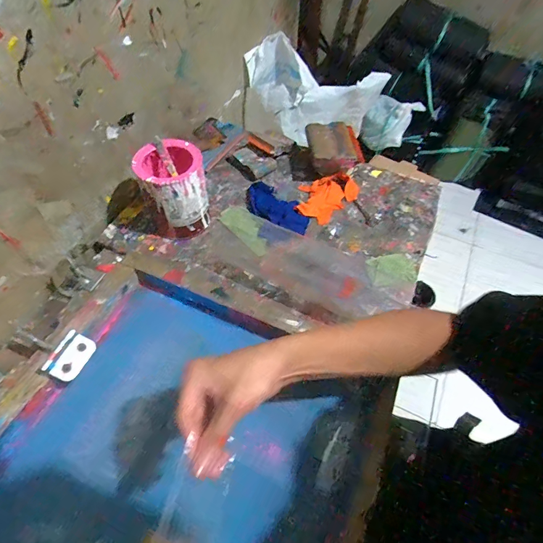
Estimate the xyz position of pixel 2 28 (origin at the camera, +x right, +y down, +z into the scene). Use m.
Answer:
(-0.313, -0.283, 0.411)

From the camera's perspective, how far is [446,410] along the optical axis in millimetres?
606

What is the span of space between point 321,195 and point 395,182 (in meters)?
0.174

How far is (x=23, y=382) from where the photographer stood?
465 mm

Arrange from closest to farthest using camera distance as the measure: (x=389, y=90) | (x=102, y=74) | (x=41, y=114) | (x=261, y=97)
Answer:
(x=41, y=114)
(x=102, y=74)
(x=261, y=97)
(x=389, y=90)

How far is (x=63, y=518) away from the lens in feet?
1.349

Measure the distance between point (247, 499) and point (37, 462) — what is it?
265mm

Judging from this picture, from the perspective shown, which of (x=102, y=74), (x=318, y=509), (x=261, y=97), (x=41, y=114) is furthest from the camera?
(x=261, y=97)

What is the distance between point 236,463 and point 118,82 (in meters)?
0.610

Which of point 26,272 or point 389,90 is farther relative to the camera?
point 389,90

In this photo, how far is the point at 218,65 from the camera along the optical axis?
93.2cm

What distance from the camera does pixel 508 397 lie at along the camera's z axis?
1.223 feet

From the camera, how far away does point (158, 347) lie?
1.761 feet

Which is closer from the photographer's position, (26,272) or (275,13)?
(26,272)

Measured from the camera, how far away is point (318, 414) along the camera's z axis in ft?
1.550

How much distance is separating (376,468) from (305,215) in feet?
1.453

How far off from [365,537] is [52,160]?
655 millimetres

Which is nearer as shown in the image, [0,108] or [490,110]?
[0,108]

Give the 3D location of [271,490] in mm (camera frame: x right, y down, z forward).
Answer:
(0, 269, 433)

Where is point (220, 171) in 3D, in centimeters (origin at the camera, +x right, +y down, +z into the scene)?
(-11.1, -21.9, 76.9)

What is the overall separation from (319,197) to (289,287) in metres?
0.228

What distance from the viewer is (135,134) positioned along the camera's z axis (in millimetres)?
665

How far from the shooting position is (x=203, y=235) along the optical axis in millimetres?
658
